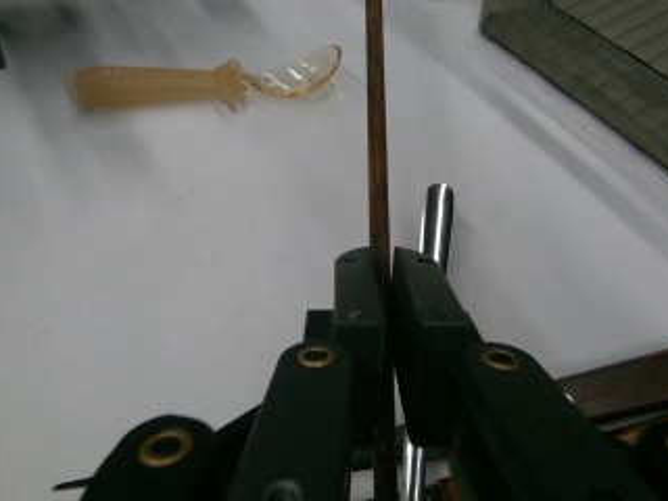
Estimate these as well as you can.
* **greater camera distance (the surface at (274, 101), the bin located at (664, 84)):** The surface at (274, 101).
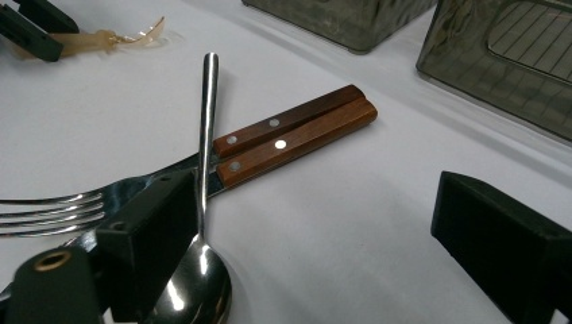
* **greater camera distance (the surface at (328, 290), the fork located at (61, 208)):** The fork located at (61, 208).
